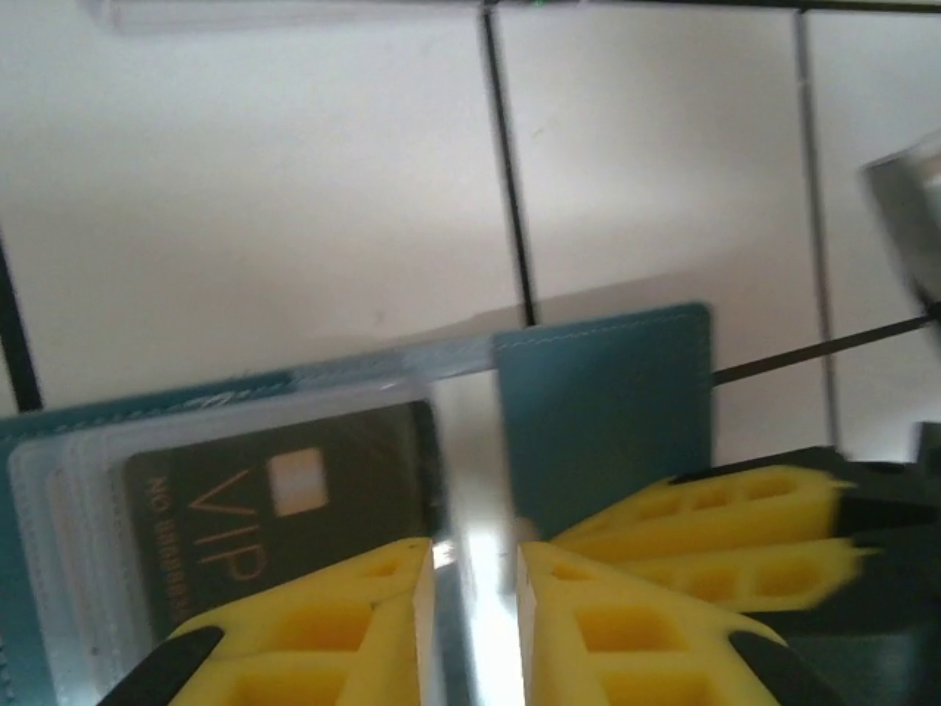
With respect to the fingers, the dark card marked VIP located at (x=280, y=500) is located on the left.
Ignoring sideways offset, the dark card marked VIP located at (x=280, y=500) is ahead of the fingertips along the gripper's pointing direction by 14 millimetres.
